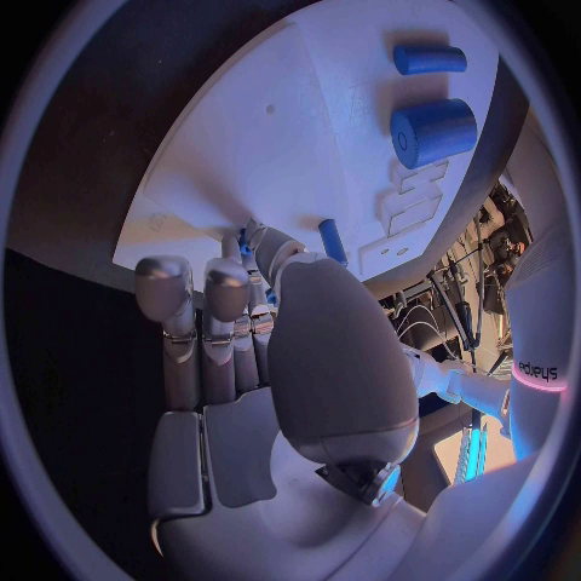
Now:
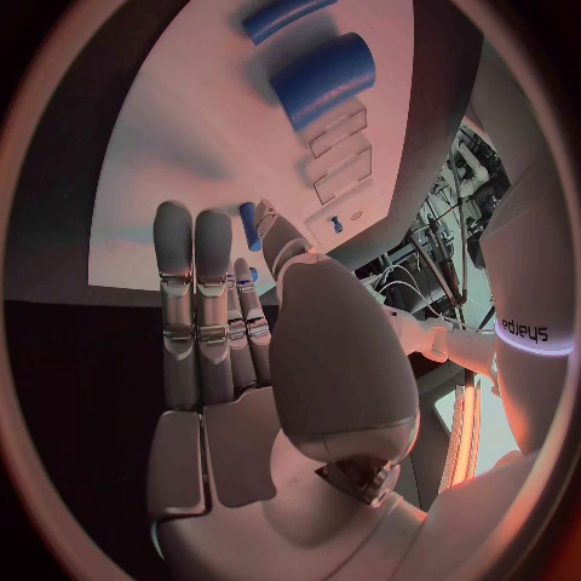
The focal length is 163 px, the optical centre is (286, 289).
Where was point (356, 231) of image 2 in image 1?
[394, 265]
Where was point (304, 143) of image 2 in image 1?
[391, 176]
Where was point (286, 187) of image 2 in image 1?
[361, 213]
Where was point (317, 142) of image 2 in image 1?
[407, 181]
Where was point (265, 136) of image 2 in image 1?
[367, 159]
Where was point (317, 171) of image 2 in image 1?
[397, 206]
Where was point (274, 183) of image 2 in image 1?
[354, 206]
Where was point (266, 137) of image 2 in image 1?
[368, 161]
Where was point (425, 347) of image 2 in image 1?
[441, 389]
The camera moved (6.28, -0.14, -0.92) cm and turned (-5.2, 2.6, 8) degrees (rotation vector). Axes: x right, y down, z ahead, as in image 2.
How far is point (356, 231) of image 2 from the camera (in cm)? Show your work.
In image 1: (394, 265)
Lens distortion: too large to triangulate
Depth ~ 33.0 cm
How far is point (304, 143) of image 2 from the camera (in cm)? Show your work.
In image 1: (391, 176)
Lens distortion: too large to triangulate
Depth ~ 12.3 cm
